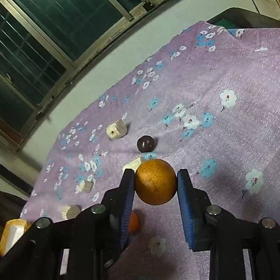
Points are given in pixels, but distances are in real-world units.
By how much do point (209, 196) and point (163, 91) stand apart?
0.239m

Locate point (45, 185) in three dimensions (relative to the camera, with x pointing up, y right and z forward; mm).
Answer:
(-157, -320, 552)

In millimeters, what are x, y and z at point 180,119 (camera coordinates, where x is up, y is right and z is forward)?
(29, 58, 260)

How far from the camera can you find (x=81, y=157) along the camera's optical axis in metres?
0.400

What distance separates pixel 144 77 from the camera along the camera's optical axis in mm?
482

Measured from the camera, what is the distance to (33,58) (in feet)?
4.681

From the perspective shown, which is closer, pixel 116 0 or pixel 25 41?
pixel 116 0

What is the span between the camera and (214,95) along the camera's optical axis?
22.5cm

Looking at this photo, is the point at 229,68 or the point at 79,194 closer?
the point at 229,68

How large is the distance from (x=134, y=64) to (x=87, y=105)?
53.4 centimetres

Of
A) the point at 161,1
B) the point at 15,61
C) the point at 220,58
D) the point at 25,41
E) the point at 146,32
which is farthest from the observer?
the point at 15,61

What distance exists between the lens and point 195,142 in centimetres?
22.3

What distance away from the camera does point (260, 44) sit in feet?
0.667

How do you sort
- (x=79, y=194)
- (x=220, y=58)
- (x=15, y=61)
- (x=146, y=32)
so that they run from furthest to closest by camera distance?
(x=15, y=61) → (x=146, y=32) → (x=79, y=194) → (x=220, y=58)

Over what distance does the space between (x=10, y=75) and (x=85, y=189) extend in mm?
1825

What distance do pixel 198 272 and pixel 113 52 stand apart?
4.270 ft

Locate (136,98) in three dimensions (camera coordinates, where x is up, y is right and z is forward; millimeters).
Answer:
(98, -8, 430)

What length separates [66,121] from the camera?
161.6 centimetres

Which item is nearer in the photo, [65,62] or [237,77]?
[237,77]

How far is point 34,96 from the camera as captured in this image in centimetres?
165.3

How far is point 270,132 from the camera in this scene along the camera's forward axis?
0.143 meters

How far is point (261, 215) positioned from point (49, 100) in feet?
5.620

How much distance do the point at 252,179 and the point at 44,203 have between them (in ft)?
1.718
